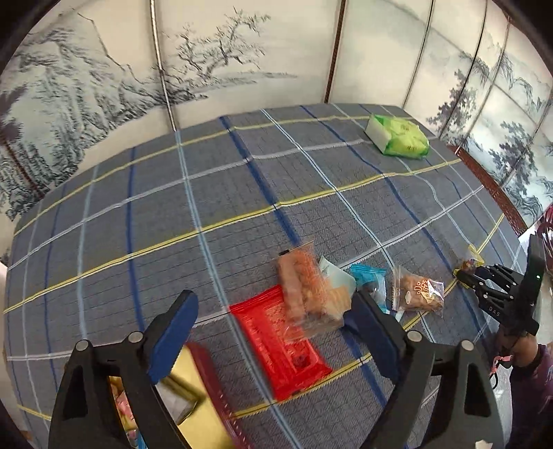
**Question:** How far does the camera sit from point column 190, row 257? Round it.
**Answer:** 24 cm or so.

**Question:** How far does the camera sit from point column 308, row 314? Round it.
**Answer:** 18 cm or so.

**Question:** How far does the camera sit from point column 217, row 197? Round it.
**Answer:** 30 cm or so.

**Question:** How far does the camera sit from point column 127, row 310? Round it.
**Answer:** 20 cm or so.

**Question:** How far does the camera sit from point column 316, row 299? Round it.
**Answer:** 19 cm or so.

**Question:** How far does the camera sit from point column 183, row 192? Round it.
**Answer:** 30 cm or so.

